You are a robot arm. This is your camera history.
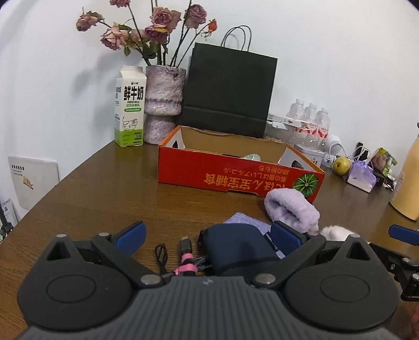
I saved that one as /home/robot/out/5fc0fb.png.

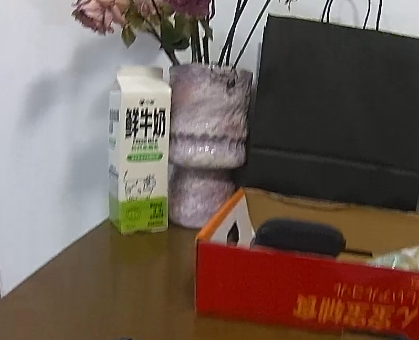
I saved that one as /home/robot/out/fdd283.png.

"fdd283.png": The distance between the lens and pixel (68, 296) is 347mm.
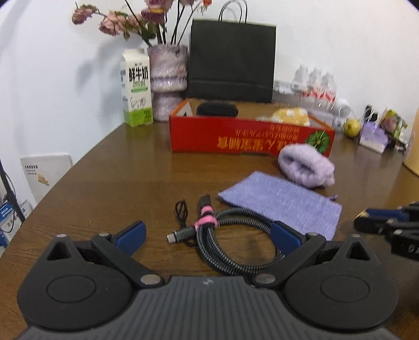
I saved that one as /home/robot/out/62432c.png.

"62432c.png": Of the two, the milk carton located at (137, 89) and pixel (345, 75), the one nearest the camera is the milk carton located at (137, 89).
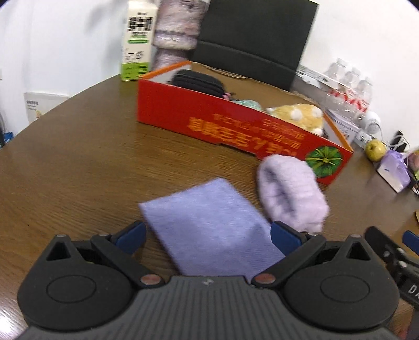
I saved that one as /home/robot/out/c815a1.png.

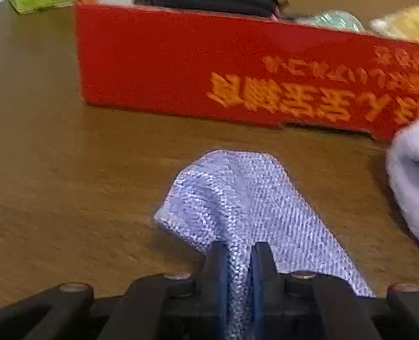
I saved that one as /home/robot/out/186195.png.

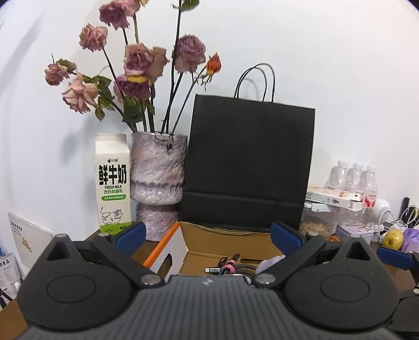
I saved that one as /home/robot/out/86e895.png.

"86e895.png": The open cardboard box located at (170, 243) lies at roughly 306mm from the camera.
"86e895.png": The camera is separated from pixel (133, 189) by 385mm.
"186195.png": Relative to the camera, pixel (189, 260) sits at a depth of 203mm.
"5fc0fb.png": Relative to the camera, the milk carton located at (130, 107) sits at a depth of 479mm.
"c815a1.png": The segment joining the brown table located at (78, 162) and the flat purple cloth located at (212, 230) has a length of 170mm.
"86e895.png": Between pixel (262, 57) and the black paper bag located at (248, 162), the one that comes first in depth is the black paper bag located at (248, 162).
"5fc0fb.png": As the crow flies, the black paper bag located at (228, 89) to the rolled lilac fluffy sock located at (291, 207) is 397mm.
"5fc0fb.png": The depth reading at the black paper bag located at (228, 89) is 522mm.
